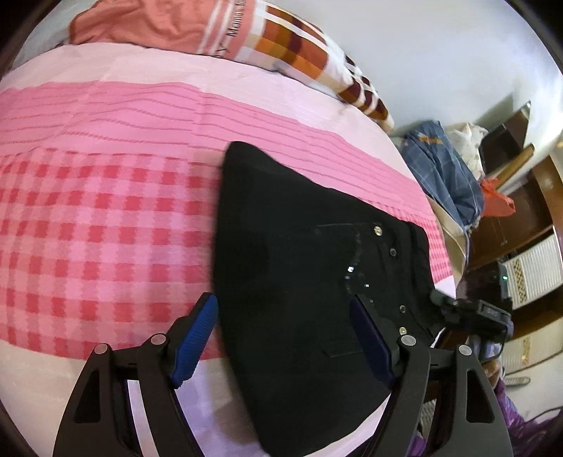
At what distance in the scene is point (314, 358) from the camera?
0.14 metres

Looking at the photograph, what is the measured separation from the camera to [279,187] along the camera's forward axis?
0.17 metres

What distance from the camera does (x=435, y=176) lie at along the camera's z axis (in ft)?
2.17

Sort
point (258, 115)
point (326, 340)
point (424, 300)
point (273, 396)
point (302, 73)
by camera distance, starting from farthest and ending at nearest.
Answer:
point (302, 73) > point (258, 115) > point (424, 300) > point (326, 340) > point (273, 396)

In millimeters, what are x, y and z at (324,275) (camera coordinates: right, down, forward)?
(35, 32, 171)

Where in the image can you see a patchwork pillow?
(282, 39)

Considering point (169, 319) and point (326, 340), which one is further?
point (326, 340)

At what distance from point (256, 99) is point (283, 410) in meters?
0.36

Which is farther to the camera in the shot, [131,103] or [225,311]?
[131,103]

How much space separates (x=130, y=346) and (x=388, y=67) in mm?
853

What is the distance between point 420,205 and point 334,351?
485mm

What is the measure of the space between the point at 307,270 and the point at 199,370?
4.29 inches

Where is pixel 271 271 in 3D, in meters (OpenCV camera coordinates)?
(-0.007, 0.024, 0.149)

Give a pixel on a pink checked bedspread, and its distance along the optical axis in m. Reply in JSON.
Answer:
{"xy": [106, 229], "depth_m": 0.115}

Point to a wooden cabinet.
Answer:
(521, 218)

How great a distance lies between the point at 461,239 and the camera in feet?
2.00

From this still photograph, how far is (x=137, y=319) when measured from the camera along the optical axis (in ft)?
0.35

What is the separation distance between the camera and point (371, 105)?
49.4 centimetres

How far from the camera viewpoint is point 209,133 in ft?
0.66

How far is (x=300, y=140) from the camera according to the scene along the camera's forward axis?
280mm
